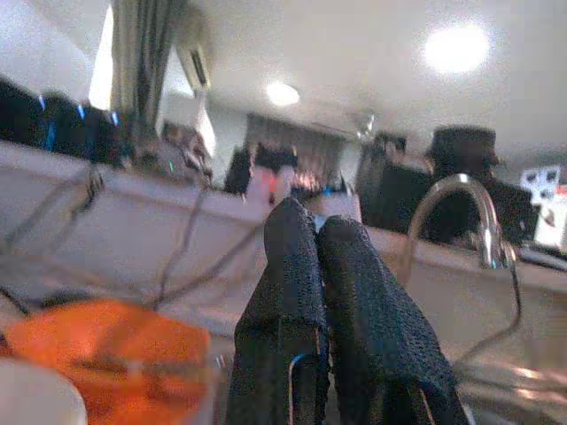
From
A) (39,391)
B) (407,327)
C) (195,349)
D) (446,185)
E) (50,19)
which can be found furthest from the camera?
(50,19)

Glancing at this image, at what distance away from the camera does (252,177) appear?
65.4cm

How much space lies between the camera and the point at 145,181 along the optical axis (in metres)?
0.56

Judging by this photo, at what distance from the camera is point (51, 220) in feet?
1.81

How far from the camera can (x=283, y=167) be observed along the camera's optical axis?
2.091 ft

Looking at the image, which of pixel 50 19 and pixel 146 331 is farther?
pixel 50 19

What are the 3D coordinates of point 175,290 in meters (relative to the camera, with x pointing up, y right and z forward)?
(-0.129, -0.176, 0.570)

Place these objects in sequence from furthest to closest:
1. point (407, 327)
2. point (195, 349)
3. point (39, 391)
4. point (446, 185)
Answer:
1. point (446, 185)
2. point (195, 349)
3. point (39, 391)
4. point (407, 327)

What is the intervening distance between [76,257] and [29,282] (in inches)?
2.88

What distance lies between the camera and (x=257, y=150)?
65.8cm

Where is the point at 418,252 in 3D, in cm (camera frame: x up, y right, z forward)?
(-7.3, 23.3, 61.6)

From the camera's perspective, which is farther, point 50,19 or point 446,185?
point 50,19

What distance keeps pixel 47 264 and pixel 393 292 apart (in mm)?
624

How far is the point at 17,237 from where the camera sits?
1.783 ft

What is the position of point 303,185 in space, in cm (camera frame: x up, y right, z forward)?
(4.7, 3.3, 64.8)

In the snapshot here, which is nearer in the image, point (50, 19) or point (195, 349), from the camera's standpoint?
point (195, 349)

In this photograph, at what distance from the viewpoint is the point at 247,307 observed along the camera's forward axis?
6.9 cm

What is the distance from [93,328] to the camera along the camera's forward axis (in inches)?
16.67

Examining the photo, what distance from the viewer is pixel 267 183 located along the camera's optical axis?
65.3cm

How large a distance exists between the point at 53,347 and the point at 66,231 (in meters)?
0.24

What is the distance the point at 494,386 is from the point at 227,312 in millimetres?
510

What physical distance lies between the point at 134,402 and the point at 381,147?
71.6 centimetres

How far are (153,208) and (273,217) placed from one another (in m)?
0.52
